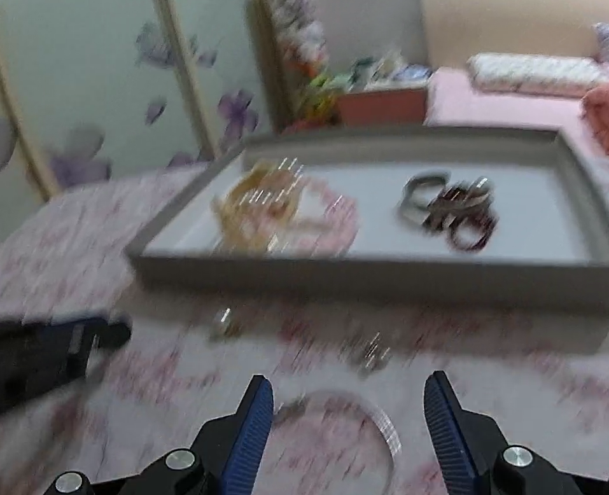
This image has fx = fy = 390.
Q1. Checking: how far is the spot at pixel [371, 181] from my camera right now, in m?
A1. 0.33 m

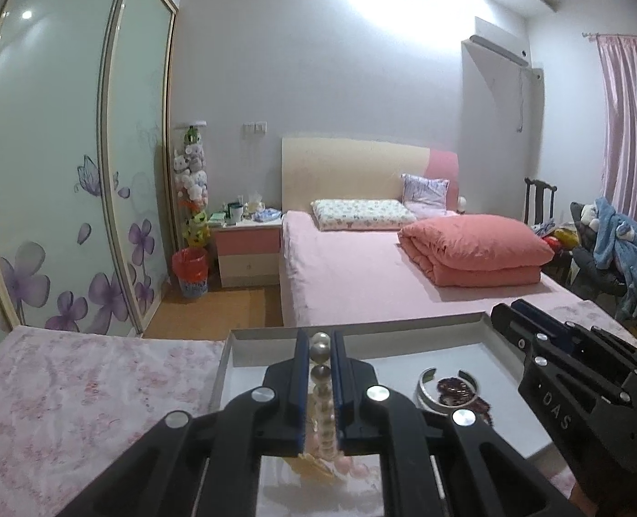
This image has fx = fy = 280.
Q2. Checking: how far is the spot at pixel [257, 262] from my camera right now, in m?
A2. 1.85 m

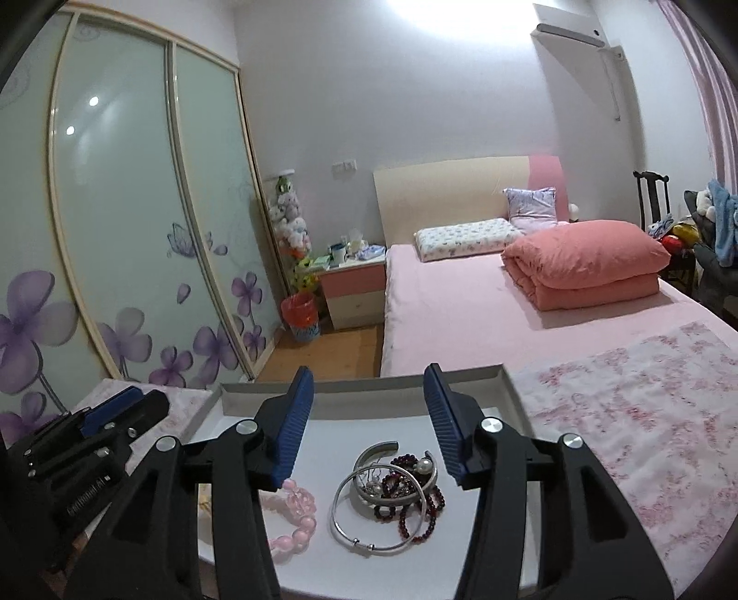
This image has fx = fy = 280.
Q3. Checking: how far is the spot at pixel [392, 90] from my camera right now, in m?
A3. 1.63 m

